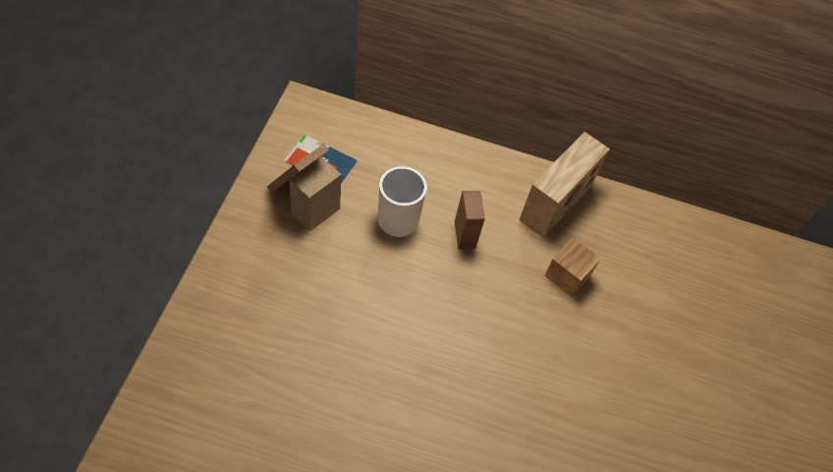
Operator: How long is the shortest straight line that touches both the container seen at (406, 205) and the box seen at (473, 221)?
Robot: 1.8 inches
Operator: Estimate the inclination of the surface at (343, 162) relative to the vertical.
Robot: 90 deg
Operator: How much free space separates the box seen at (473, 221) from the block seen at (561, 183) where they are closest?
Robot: 2.6 inches
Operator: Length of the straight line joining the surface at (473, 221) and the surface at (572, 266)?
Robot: 5.3 inches
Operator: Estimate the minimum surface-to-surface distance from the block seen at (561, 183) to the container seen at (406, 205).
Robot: 5.3 inches
